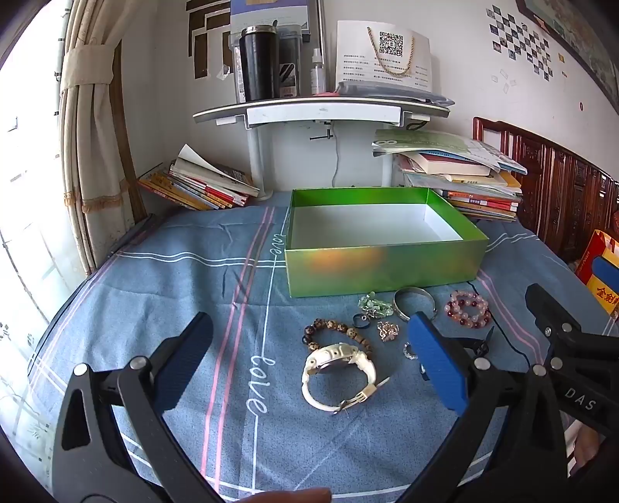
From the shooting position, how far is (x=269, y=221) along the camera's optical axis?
1.586ft

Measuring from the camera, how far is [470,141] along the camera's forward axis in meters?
0.43

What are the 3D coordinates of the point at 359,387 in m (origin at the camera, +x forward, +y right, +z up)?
(0.189, 0.047, -0.131)

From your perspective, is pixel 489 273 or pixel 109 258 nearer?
pixel 489 273

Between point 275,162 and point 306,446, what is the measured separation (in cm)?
65.0

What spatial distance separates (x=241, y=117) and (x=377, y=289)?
1.121 feet

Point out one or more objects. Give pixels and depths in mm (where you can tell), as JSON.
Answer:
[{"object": "white shelf", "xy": [321, 110], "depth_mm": 322}, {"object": "black flask", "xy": [258, 64], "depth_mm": 322}, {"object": "sparkly trinket", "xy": [387, 331], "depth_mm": 229}, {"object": "curtain", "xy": [89, 128]}, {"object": "white watch", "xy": [341, 373], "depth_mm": 204}, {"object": "green box", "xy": [383, 267], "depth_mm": 273}]

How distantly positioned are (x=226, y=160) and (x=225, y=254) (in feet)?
1.21

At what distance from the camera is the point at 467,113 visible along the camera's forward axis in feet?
1.77

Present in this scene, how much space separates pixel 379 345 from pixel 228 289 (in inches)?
8.37

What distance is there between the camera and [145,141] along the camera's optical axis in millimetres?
504

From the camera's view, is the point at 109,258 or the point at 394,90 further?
the point at 109,258

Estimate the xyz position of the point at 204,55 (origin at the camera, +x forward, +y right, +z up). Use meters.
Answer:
(0.460, -0.294, 0.535)

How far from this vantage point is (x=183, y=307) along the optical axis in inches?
11.12

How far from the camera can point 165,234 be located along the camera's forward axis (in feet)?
1.53

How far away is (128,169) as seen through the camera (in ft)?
1.41

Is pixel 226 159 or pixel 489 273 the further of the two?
pixel 226 159

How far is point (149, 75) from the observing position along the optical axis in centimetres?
44.2
